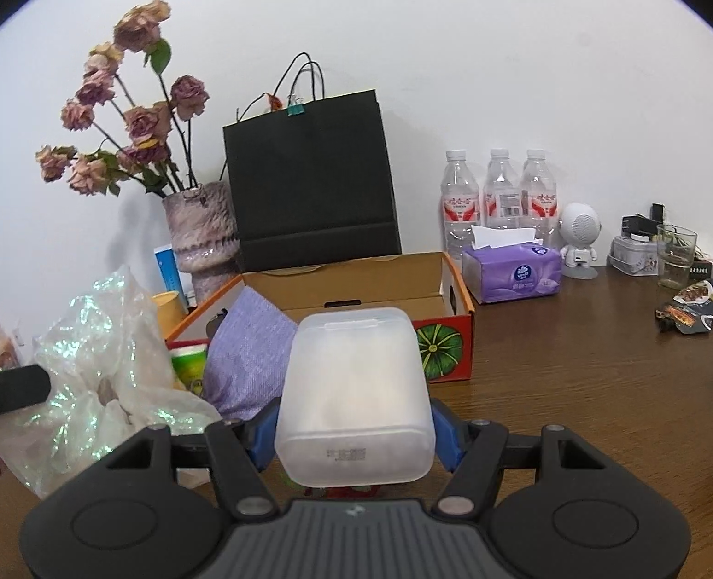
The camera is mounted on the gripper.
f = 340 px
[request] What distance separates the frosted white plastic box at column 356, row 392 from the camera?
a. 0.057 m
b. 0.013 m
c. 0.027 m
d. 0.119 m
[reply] d
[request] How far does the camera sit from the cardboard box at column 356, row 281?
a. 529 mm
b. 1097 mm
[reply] a
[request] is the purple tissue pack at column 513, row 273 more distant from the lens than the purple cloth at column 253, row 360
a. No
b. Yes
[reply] b
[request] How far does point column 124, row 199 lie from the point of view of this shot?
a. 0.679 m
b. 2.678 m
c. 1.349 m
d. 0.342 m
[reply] a
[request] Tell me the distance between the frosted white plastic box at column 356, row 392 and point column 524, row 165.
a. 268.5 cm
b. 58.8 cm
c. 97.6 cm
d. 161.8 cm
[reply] b
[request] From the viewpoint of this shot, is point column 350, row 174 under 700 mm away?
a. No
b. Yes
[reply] b
